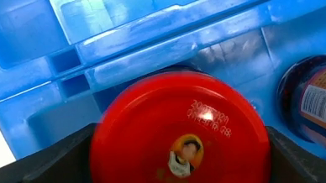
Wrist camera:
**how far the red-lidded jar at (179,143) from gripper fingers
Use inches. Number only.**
1.3

